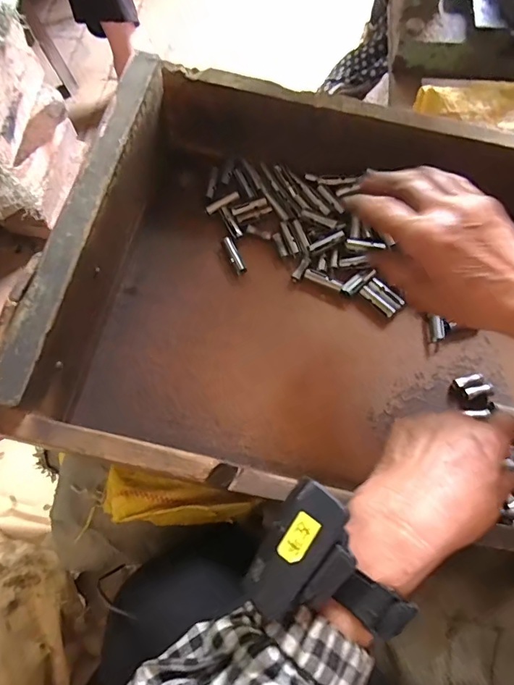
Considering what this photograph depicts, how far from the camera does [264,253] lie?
425 millimetres

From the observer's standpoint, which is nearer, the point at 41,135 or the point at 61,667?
the point at 61,667

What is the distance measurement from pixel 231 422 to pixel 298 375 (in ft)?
0.244

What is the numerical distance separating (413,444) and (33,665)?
450mm

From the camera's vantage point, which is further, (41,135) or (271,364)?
(41,135)

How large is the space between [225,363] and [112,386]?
0.321 feet

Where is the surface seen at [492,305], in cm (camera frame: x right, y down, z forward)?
(15.1, -2.4, 28.5)

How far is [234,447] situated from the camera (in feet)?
1.212

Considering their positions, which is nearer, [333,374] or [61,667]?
[333,374]

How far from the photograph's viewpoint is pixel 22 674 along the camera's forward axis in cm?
44.2

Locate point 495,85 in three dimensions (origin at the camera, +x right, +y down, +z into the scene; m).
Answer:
(0.292, -0.314, 0.545)

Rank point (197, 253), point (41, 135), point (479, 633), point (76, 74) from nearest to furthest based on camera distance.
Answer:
point (479, 633) → point (197, 253) → point (41, 135) → point (76, 74)

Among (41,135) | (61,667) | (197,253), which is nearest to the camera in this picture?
(197,253)

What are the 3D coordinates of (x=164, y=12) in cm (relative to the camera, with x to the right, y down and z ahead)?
(-26.3, -93.9, 126.8)

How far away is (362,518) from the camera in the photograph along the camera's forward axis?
0.270 metres

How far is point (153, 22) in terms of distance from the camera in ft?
4.110

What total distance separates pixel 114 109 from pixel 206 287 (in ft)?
0.529

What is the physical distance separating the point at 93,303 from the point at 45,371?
7.8 centimetres

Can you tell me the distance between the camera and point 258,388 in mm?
394

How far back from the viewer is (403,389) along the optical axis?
39.6 cm

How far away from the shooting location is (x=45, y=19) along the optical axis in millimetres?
1176

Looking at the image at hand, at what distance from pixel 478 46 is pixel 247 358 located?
47.9 cm

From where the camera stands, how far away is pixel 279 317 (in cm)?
41.4
